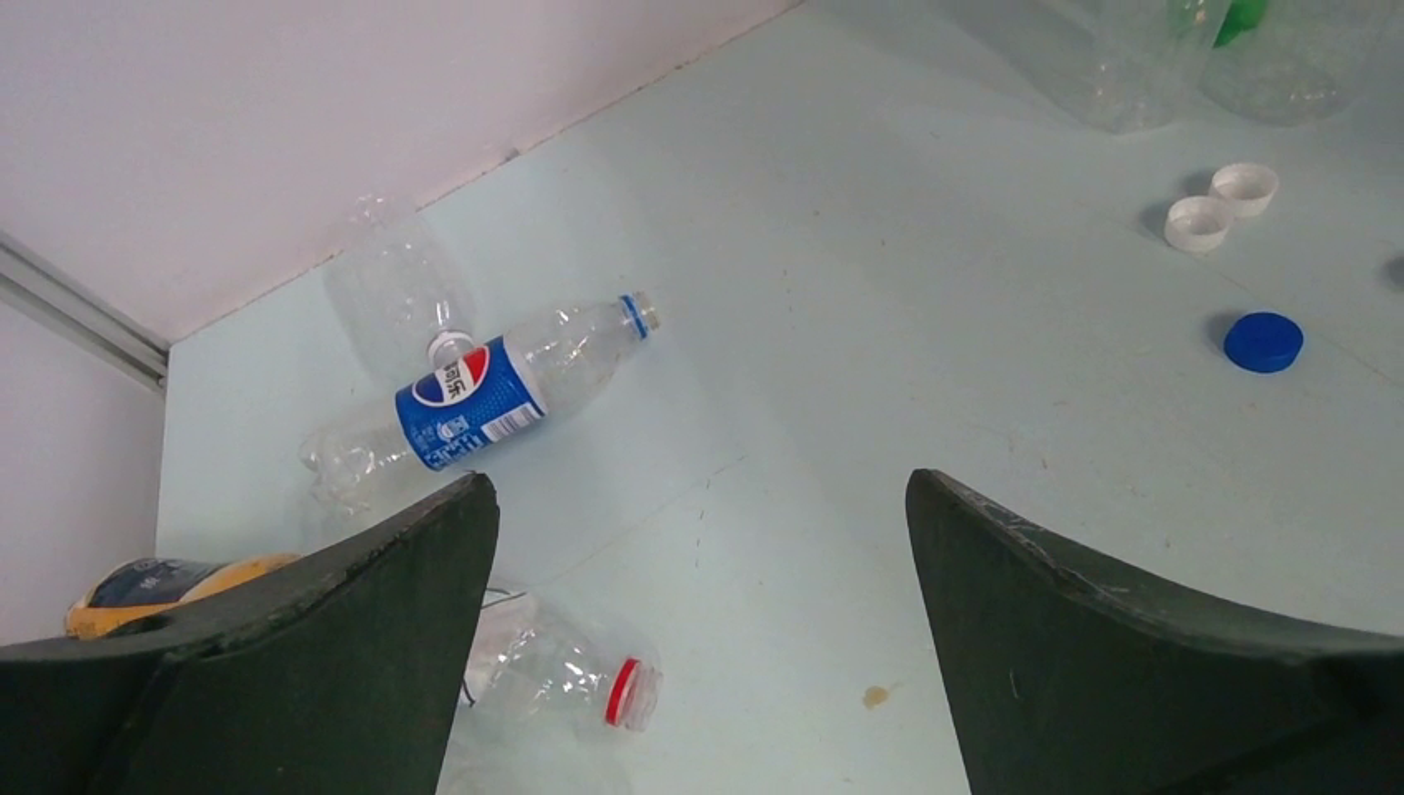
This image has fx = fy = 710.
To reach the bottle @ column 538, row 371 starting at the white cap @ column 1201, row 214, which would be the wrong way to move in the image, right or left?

right

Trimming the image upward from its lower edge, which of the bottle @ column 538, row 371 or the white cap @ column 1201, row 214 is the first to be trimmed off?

the bottle

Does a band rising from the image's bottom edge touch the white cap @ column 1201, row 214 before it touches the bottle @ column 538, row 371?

no

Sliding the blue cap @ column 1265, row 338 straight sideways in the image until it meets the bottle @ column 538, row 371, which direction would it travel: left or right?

left

